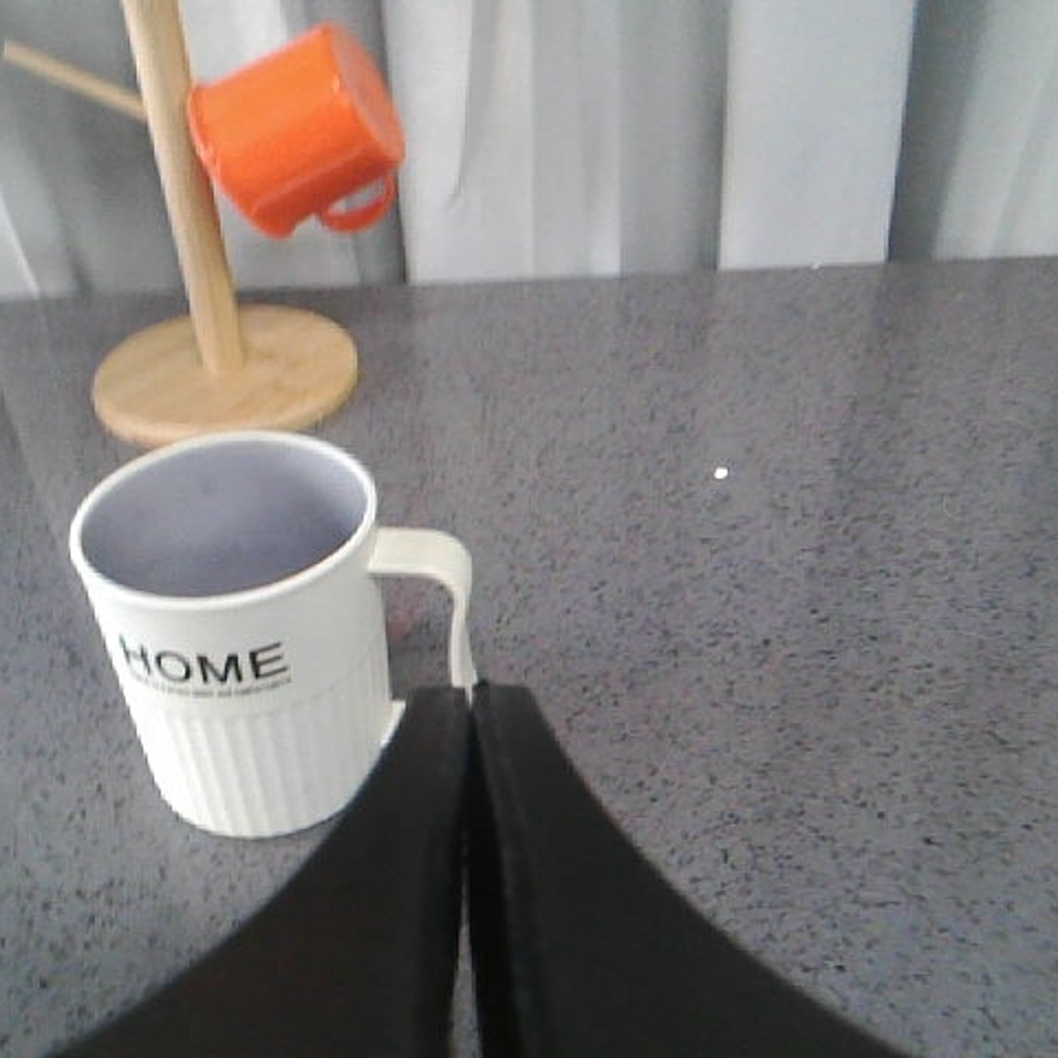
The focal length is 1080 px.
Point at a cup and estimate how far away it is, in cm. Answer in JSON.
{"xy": [230, 552], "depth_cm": 35.2}
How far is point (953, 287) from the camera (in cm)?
60.5
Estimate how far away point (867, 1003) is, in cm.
27.7
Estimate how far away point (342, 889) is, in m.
0.07
